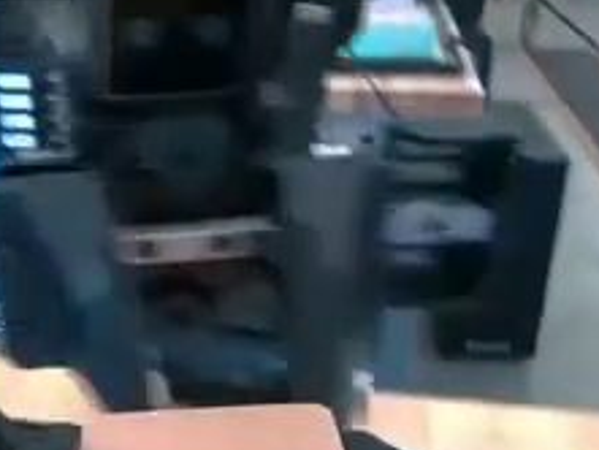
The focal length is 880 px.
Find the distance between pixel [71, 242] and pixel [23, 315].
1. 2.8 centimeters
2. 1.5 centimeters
1
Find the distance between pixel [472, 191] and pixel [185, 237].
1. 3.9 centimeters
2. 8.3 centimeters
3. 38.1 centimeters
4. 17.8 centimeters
2
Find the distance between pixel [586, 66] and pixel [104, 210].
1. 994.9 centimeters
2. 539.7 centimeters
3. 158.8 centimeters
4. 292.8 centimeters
2
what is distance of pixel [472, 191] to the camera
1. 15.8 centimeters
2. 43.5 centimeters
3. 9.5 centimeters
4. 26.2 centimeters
4
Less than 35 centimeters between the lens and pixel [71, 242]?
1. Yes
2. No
1
